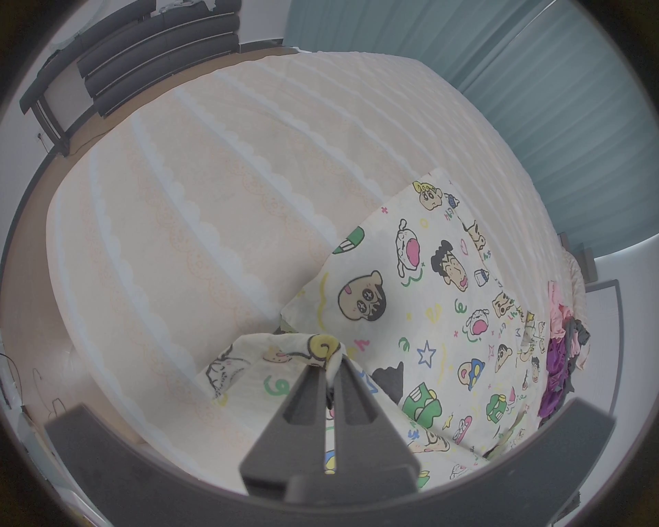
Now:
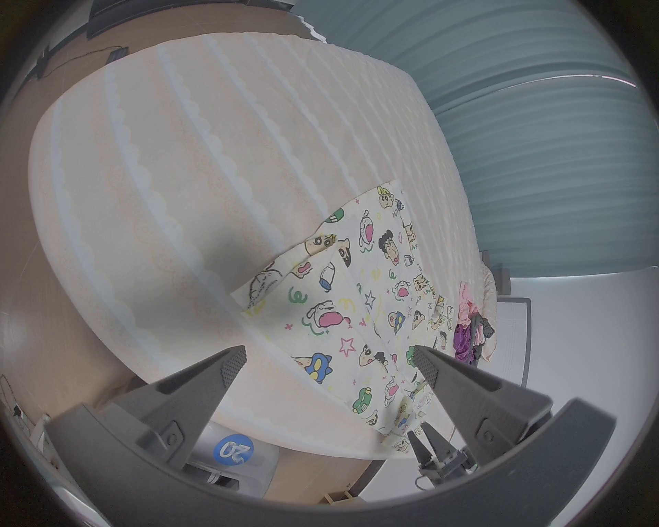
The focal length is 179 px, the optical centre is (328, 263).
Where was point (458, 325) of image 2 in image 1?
[551, 341]
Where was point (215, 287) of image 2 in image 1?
[185, 363]
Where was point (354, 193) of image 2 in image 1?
[377, 200]
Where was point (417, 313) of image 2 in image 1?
[502, 348]
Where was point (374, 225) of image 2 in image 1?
[419, 239]
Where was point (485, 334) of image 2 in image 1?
[580, 341]
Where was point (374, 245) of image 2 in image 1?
[425, 268]
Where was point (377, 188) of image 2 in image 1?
[413, 185]
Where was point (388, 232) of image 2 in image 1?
[444, 243]
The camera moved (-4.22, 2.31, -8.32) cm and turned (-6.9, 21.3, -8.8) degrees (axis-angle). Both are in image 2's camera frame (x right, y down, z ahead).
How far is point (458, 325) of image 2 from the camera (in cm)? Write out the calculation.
Same point in image 1: (551, 341)
Lens distortion: too large to triangulate
Depth ≈ 59.7 cm
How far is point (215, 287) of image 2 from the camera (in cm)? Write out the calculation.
Same point in image 1: (185, 363)
Lens distortion: too large to triangulate
Depth ≈ 14.1 cm
